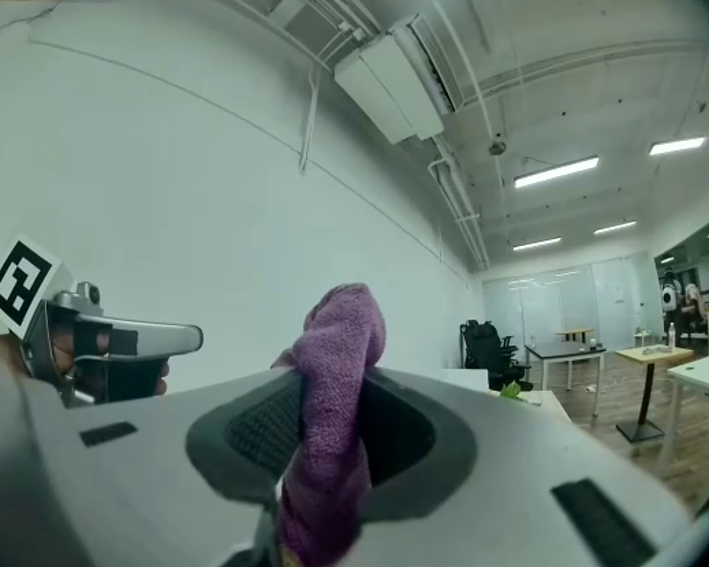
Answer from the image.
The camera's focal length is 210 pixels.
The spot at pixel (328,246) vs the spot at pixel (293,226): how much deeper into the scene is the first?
0.19 metres
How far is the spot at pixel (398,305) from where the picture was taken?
1.77 metres
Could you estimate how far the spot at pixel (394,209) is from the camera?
2.03 metres
